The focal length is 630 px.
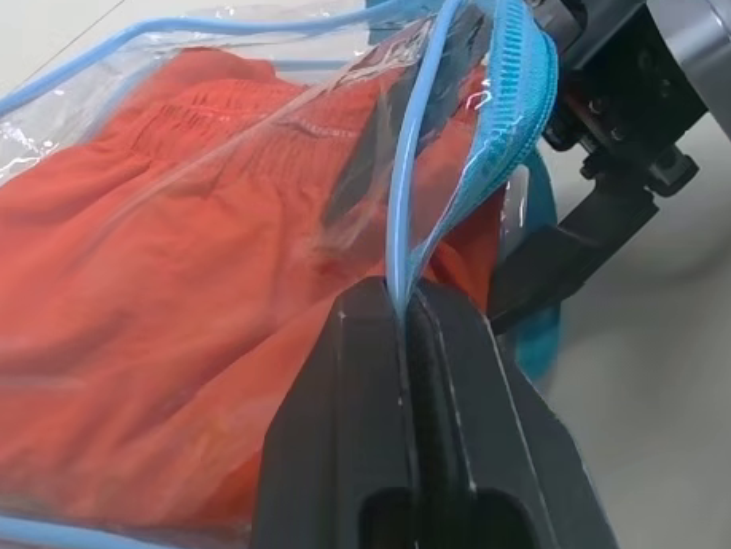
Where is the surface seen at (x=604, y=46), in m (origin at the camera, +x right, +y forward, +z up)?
(0.056, 0.146, 0.054)

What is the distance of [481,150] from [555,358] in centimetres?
11.2

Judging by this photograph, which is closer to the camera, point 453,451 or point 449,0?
point 453,451

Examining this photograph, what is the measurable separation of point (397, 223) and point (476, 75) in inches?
1.65

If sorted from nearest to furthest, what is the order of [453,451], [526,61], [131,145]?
[453,451] → [526,61] → [131,145]

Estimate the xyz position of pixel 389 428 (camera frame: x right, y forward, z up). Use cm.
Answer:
(0.2, 6.3, -1.5)

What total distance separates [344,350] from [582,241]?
0.121 metres

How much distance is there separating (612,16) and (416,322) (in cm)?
10.6

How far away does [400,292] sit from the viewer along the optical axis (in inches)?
3.35

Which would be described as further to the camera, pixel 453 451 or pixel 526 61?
pixel 526 61

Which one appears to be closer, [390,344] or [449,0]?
[390,344]

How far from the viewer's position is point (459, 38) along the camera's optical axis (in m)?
0.132

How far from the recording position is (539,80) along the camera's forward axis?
0.372 feet

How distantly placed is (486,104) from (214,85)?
132mm

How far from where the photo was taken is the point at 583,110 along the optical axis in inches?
6.47

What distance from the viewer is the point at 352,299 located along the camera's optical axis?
0.266ft

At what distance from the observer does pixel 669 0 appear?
5.04 inches

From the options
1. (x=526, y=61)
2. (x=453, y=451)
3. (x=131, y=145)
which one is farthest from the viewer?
(x=131, y=145)

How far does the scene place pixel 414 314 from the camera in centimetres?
8.0

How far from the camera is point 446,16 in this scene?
137 millimetres

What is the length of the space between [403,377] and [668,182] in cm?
12.9

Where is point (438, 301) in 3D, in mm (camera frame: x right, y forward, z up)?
(9, 81, -3)

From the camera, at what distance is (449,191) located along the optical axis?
10.6cm
